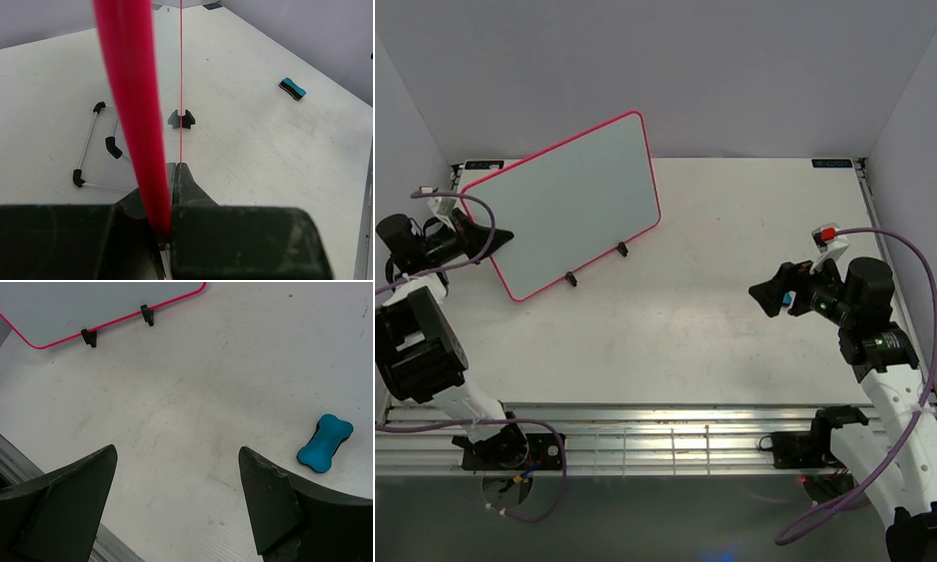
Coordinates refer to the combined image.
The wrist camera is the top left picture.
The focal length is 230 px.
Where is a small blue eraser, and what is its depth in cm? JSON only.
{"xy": [292, 89], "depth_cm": 63.4}
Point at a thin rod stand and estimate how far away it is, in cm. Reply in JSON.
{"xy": [96, 146], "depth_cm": 35.5}
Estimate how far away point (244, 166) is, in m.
0.426
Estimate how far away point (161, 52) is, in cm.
56.1
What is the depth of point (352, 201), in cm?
46.6
